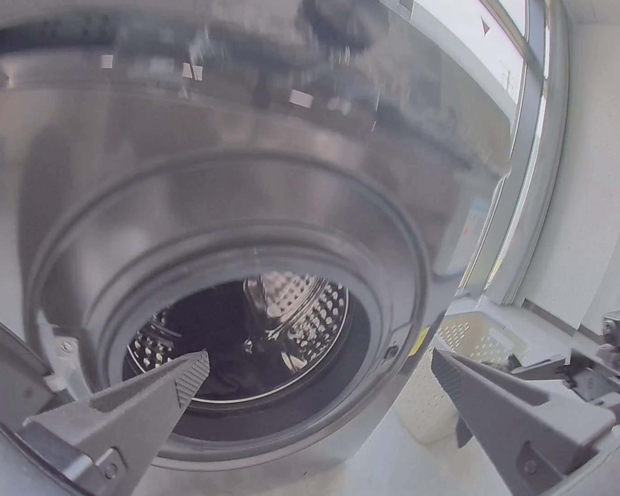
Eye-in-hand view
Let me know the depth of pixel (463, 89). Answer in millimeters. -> approx. 178 millimeters
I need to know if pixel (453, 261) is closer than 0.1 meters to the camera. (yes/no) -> no
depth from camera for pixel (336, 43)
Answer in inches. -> approx. 4.5 inches
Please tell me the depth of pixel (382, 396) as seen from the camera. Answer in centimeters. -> approx. 37.3 centimeters
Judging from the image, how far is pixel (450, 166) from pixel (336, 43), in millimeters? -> approx. 157 millimeters
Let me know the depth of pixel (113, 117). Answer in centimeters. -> approx. 9.4 centimeters
